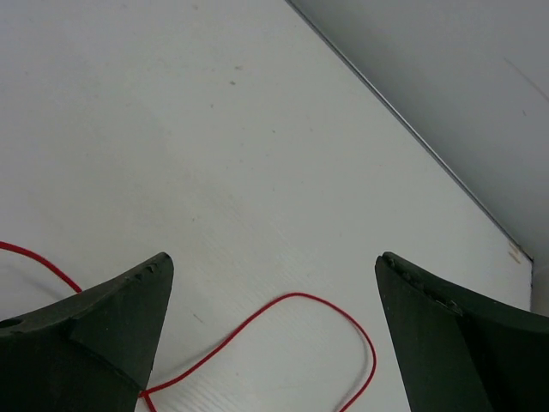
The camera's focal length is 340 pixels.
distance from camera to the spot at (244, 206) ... 31.9 centimeters.
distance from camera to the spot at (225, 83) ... 36.8 centimeters.
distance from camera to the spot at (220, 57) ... 38.0 centimeters.
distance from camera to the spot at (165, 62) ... 33.8 centimeters.
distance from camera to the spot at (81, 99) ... 27.8 centimeters.
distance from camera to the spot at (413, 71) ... 53.6 centimeters.
